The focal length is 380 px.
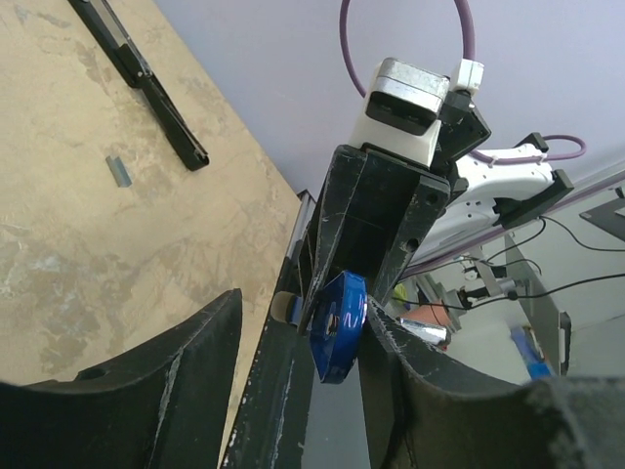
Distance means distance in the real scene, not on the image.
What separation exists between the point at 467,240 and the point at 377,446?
0.84 meters

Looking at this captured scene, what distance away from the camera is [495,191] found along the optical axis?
0.48 metres

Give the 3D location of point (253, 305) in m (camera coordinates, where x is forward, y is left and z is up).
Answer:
(0.531, 0.091, -0.094)

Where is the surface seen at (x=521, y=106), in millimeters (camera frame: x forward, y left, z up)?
(735, -396, 254)

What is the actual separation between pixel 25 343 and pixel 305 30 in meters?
0.66

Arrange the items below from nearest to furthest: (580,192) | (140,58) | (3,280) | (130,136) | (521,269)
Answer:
(3,280) → (130,136) → (140,58) → (580,192) → (521,269)

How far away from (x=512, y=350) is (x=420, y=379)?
9.737ft

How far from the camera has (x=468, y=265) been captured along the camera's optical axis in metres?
0.97

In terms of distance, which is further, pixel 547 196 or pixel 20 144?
pixel 547 196

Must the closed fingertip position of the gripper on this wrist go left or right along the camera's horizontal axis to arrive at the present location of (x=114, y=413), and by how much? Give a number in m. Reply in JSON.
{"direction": "left", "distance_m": 0.020}

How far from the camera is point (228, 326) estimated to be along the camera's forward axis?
0.12 meters

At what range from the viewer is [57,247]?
0.33 metres

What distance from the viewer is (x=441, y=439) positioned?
0.06 m

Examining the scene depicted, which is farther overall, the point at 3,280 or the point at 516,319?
the point at 516,319

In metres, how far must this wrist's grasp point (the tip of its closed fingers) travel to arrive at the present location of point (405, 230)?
0.13

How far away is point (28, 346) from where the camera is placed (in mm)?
273

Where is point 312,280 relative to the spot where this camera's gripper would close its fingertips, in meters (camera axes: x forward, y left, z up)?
(0.098, -0.004, -0.003)

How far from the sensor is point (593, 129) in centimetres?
74.1

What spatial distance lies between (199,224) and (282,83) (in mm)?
393

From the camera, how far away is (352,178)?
9.85 inches

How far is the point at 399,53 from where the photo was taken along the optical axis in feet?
2.32

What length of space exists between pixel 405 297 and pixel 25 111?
0.99 m

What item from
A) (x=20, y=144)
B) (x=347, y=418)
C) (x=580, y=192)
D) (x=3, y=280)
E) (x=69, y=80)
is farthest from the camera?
(x=580, y=192)

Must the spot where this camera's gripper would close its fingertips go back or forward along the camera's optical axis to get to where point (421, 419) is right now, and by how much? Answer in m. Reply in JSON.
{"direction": "back", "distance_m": 0.087}

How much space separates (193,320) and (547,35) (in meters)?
0.81

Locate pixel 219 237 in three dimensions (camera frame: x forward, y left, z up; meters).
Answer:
(0.532, 0.139, 0.000)

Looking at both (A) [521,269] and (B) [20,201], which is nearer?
(B) [20,201]
